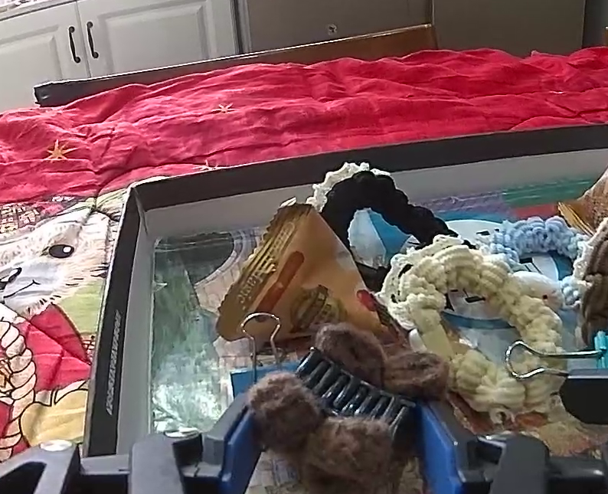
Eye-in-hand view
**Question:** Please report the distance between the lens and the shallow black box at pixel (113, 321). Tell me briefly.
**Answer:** Approximately 19.1 centimeters.

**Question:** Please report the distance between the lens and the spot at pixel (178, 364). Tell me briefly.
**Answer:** Approximately 20.8 centimeters.

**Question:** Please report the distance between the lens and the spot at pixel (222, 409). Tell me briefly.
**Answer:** Approximately 18.8 centimeters.

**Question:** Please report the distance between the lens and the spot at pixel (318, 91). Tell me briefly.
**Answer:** Approximately 46.1 centimeters.

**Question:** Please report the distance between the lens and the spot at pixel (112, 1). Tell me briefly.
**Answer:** Approximately 148.7 centimeters.

